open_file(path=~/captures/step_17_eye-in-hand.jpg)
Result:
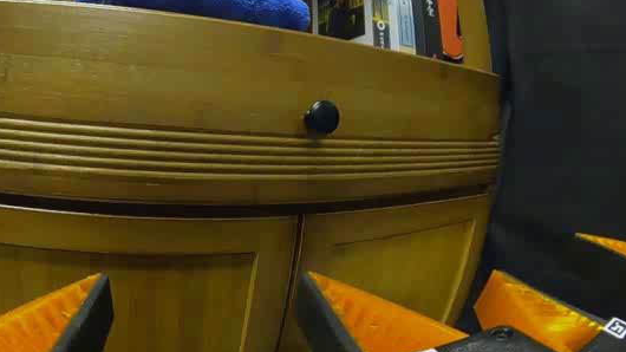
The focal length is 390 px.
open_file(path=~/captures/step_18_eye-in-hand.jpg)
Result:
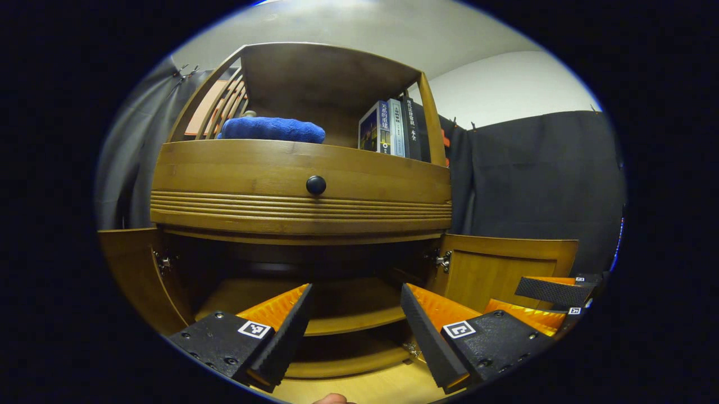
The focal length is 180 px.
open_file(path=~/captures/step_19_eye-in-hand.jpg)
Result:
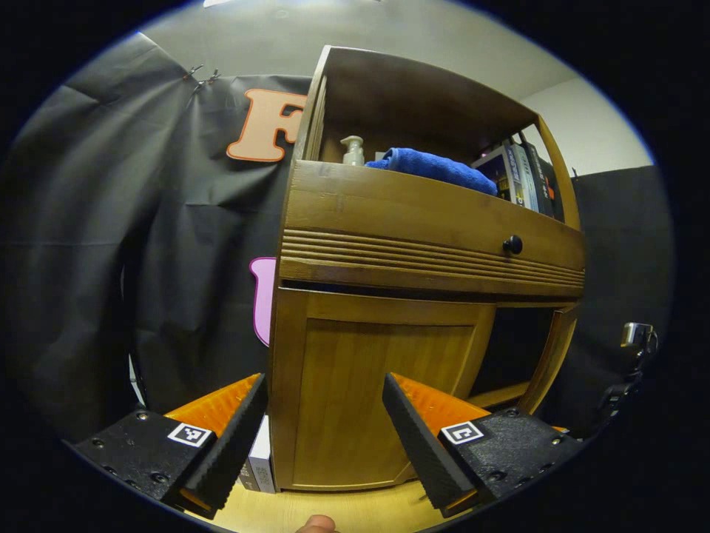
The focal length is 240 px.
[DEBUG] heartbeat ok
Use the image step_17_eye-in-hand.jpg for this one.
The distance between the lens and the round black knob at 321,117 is 0.265 m.
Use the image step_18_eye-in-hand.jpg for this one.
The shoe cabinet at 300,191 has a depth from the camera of 0.221 m.
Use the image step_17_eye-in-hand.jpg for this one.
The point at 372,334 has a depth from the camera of 0.115 m.
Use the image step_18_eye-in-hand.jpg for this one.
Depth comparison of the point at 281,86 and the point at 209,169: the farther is the point at 281,86.
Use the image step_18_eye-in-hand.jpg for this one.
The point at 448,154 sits 0.891 m from the camera.
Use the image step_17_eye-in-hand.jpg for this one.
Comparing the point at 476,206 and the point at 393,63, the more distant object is the point at 476,206.
